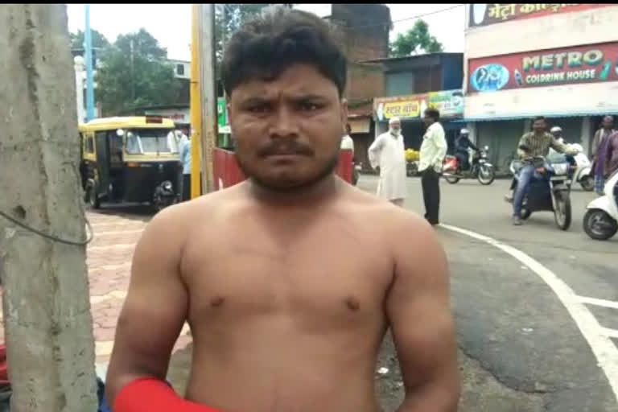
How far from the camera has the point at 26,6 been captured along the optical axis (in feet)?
5.59

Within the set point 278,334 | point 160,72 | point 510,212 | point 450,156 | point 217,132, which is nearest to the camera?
point 278,334

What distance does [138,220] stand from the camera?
10.9 meters

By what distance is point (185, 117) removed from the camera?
113ft

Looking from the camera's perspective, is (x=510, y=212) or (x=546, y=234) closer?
(x=546, y=234)

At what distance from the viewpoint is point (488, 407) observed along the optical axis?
2963 mm

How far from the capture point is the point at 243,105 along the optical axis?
1.35m

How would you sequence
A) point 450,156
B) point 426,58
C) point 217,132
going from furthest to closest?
point 426,58 → point 450,156 → point 217,132

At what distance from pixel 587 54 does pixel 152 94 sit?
29.2m

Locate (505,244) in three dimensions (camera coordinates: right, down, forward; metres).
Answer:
(2.12, 0.41, 6.91)

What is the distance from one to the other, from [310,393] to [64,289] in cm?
94

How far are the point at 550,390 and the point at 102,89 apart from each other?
40911 millimetres

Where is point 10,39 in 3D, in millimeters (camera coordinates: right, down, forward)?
(-796, -444, 1712)

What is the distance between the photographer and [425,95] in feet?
76.8

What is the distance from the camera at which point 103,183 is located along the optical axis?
1204cm

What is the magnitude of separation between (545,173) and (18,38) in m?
7.23

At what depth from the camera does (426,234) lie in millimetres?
1376

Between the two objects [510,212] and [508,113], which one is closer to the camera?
[510,212]

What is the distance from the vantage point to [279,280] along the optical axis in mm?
1324

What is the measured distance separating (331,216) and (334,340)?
0.27 m

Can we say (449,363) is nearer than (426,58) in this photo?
Yes

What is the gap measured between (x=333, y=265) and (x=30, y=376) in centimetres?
111

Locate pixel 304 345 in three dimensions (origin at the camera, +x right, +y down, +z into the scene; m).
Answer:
(-0.01, 0.28, 1.30)
